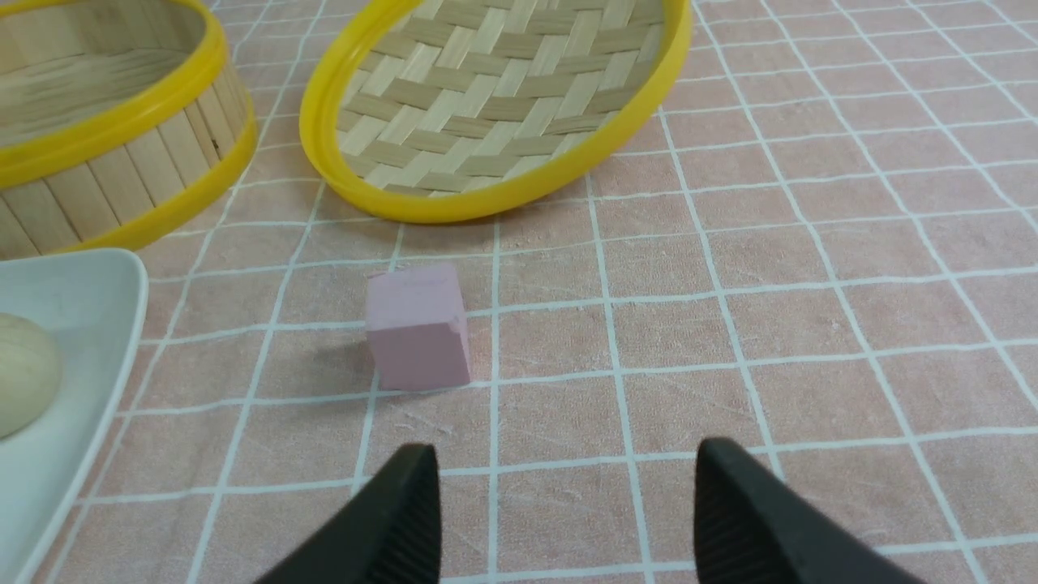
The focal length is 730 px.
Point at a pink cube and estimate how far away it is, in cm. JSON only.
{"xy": [416, 325], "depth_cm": 26.9}
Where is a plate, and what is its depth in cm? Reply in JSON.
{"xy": [77, 293], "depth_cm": 33.1}
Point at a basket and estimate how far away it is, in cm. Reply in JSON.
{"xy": [477, 96], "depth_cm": 42.8}
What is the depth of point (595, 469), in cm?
25.7
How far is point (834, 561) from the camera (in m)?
0.079
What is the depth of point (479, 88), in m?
0.431
